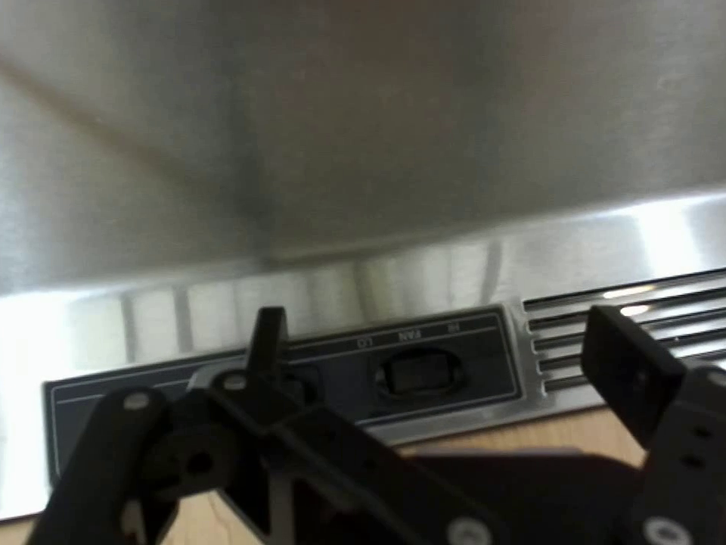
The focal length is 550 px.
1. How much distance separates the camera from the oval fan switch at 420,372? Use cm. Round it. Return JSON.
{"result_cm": 18}
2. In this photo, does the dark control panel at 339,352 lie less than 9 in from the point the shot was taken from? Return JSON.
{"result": true}
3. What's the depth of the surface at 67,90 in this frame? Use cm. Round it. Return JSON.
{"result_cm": 11}
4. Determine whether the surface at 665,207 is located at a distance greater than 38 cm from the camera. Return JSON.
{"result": false}
